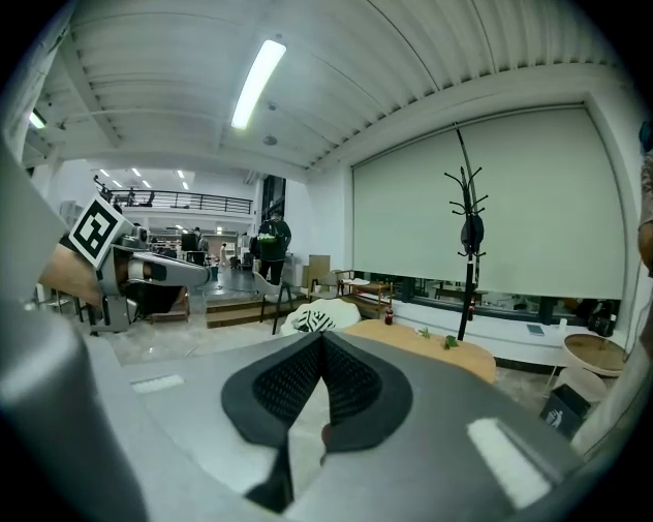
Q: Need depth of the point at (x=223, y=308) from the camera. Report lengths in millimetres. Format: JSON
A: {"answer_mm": 2075}
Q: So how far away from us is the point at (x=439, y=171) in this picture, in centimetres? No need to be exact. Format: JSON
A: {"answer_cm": 140}
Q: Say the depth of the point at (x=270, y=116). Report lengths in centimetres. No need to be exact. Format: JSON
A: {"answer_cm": 154}
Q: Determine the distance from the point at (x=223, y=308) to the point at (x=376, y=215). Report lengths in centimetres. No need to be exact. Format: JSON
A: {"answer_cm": 266}
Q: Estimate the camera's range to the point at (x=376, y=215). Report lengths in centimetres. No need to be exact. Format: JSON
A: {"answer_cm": 214}
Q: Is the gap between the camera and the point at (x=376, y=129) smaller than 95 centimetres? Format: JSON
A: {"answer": false}
